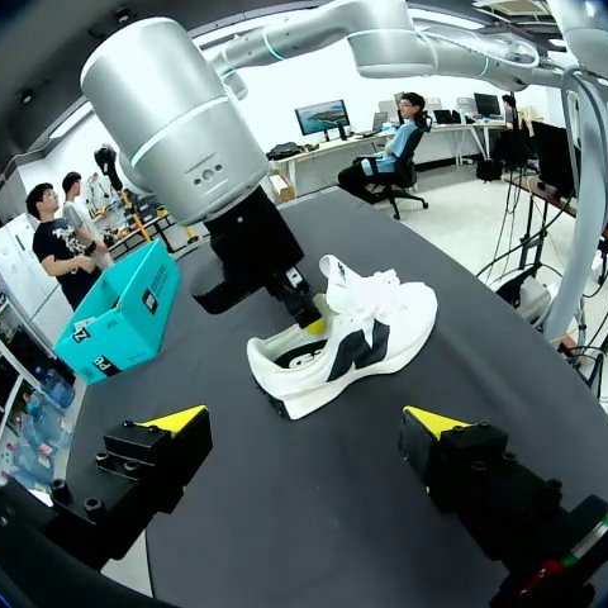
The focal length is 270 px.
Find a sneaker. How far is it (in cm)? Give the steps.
Position in the image: (380, 319)
Edges: (277, 408), (395, 278)
Size in pixels = √((395 − 277)² + (408 − 278)²) = 176 px
True size ≈ 24.2 cm
Depth = focal length × true size ÷ size in pixels = 270 × 24.2 ÷ 176 = 37.1 cm
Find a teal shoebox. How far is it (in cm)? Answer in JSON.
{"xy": [124, 309], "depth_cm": 47.8}
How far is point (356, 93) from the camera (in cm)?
247.7
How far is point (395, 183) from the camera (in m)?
2.165
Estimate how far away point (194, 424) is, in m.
0.087
